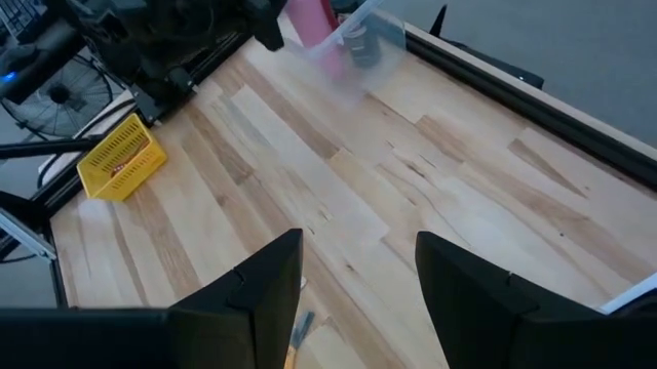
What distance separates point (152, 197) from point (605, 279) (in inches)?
26.65

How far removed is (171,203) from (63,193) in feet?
0.971

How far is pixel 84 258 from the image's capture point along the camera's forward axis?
610 mm

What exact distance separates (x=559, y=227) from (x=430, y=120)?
213 millimetres

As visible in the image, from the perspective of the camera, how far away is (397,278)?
40.9 centimetres

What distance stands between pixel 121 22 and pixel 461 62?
16.88 inches

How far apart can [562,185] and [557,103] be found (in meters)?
0.111

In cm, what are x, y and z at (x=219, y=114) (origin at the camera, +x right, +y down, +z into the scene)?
(-21.6, -14.2, 65.0)

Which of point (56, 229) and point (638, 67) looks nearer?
point (56, 229)

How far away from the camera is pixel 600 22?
55.34 inches

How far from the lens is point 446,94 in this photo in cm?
49.2

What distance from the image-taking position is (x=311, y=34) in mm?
478

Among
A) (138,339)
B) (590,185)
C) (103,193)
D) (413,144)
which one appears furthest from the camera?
(103,193)

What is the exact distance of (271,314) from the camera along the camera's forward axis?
7.1cm

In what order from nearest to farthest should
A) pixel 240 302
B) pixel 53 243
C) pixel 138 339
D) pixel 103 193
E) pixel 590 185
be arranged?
pixel 138 339 < pixel 240 302 < pixel 590 185 < pixel 103 193 < pixel 53 243

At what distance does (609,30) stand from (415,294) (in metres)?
1.643

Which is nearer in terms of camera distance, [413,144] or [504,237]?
[504,237]

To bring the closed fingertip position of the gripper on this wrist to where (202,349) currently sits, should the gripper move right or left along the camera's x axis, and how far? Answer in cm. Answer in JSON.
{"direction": "left", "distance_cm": 2.6}

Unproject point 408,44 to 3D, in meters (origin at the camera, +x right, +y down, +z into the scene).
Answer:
(0.127, -0.231, 0.540)

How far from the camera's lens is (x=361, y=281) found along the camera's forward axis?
42.3cm

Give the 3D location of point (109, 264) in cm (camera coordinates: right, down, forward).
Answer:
(-38.8, 13.8, 58.3)

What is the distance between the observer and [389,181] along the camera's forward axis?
467 mm

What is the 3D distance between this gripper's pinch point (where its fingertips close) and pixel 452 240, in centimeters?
33.1

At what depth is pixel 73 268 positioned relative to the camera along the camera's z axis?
0.611 m

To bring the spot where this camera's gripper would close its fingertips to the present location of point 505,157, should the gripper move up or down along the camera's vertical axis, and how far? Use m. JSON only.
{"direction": "up", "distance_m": 0.056}

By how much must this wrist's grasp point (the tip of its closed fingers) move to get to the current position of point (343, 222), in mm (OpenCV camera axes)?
(8, 32, 356)

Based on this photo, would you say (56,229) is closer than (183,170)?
No
